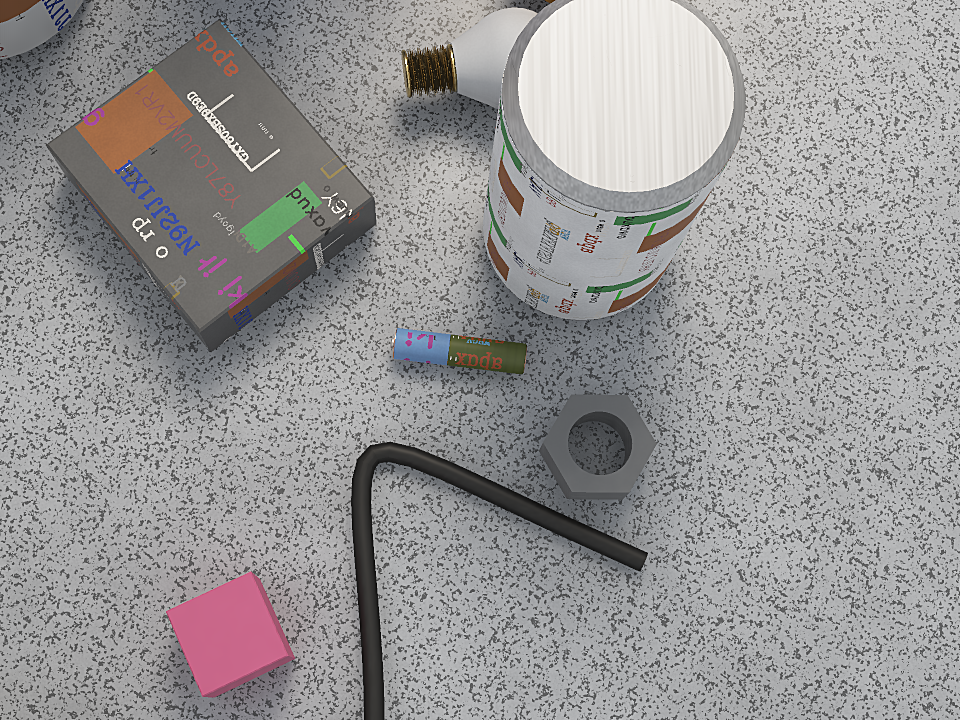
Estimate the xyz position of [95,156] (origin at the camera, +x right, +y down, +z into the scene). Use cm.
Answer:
(-12.5, -6.6, 48.5)

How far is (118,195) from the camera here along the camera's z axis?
48.2 cm

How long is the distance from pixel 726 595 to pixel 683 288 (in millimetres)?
105

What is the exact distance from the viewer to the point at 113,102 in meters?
0.489

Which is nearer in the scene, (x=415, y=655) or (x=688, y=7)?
(x=688, y=7)

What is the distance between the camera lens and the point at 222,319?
47.9 centimetres

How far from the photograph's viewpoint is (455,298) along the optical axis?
50.9cm

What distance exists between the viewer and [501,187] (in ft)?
1.435

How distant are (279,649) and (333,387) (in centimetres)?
9.3

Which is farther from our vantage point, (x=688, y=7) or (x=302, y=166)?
(x=302, y=166)

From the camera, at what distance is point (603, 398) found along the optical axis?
48.6 cm

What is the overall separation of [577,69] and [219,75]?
14.8 centimetres

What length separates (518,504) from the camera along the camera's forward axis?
48.7 centimetres

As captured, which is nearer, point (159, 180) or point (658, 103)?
point (658, 103)

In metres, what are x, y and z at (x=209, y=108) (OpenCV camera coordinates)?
(-0.089, -0.083, 0.490)

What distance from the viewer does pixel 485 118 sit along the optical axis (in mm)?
524

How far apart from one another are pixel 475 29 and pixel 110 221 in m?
0.137
